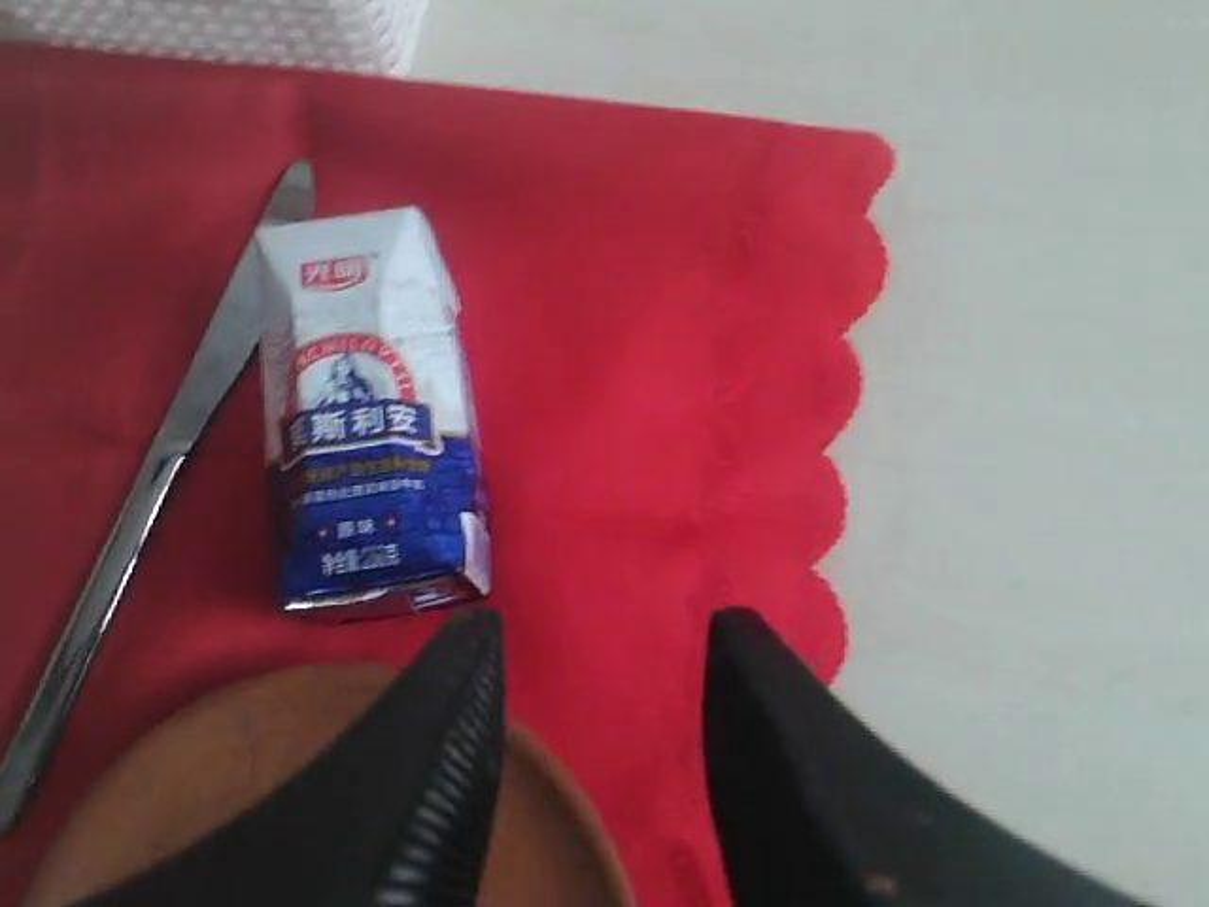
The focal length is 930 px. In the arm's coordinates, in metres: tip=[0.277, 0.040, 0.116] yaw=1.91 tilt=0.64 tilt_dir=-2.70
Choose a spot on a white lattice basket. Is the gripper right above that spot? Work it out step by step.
White lattice basket: at (363, 36)
Spot straight below the gripper: (633, 678)
Error right in the image ~ -0.085 m
Error up in the image ~ 0.192 m
Image right, in the arm's axes = (cos(yaw), sin(yaw)) = (cos(1.91), sin(1.91)) = (-0.333, 0.943)
Image up, in the arm's axes = (-sin(yaw), cos(yaw)) = (-0.943, -0.333)
Move = error right * image right + error up * image up = -0.085 * (-0.333, 0.943) + 0.192 * (-0.943, -0.333) = (-0.153, -0.144) m
Goal = tip + move = (0.277, 0.040) + (-0.153, -0.144) = (0.124, -0.104) m
Distance to move = sqrt((-0.153)**2 + (-0.144)**2) = 0.210 m
Lined up (within 0.02 m)? 0.210 >= 0.02, so no
